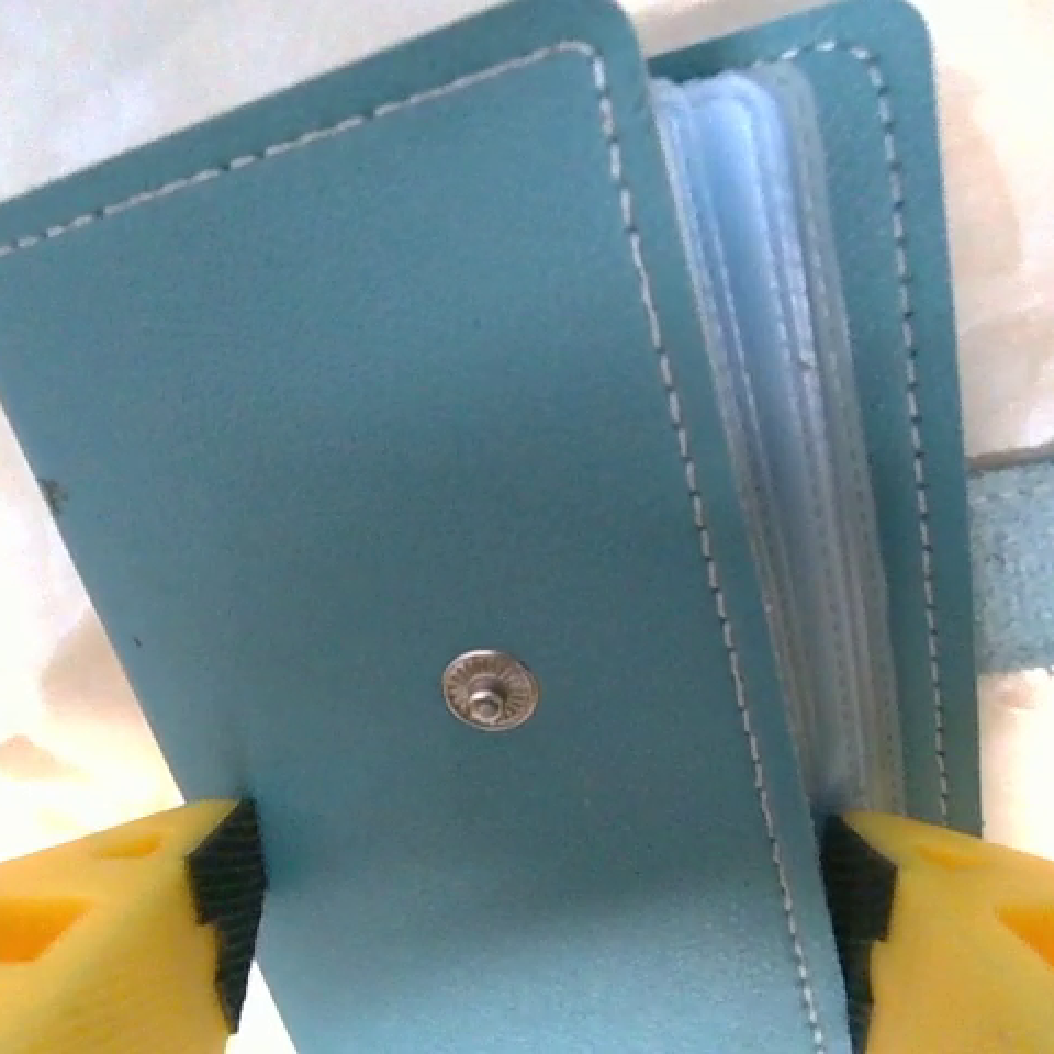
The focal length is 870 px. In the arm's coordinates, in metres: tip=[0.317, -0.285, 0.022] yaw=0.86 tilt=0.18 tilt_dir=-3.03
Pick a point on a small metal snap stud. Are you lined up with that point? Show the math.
Small metal snap stud: at (488, 690)
Spot straight below the gripper: (544, 849)
Offset right in the picture ~ -0.004 m
Offset up in the picture ~ 0.024 m
Picture right, in the arm's axes = (cos(yaw), sin(yaw)) = (cos(0.86), sin(0.86)) = (0.652, 0.758)
Picture up, in the arm's axes = (-sin(yaw), cos(yaw)) = (-0.758, 0.652)
Move = offset right * picture right + offset up * picture up = -0.004 * (0.652, 0.758) + 0.024 * (-0.758, 0.652) = (-0.021, 0.013) m
New position = tip + move = (0.317, -0.285) + (-0.021, 0.013) = (0.296, -0.272) m
Distance to move = sqrt((-0.021)**2 + 0.013**2) = 0.025 m
Lined up (within 0.02 m)? 0.025 >= 0.02, so no
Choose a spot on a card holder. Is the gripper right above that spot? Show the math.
Card holder: at (398, 506)
Spot straight below the gripper: (544, 849)
Offset right in the picture ~ -0.012 m
Offset up in the picture ~ 0.041 m
Picture right, in the arm's axes = (cos(yaw), sin(yaw)) = (cos(0.86), sin(0.86)) = (0.652, 0.758)
Picture up, in the arm's axes = (-sin(yaw), cos(yaw)) = (-0.758, 0.652)
Move = offset right * picture right + offset up * picture up = -0.012 * (0.652, 0.758) + 0.041 * (-0.758, 0.652) = (-0.039, 0.018) m
New position = tip + move = (0.317, -0.285) + (-0.039, 0.018) = (0.278, -0.267) m
Distance to move = sqrt((-0.039)**2 + 0.018**2) = 0.043 m
Lined up (within 0.02 m)? 0.043 >= 0.02, so no
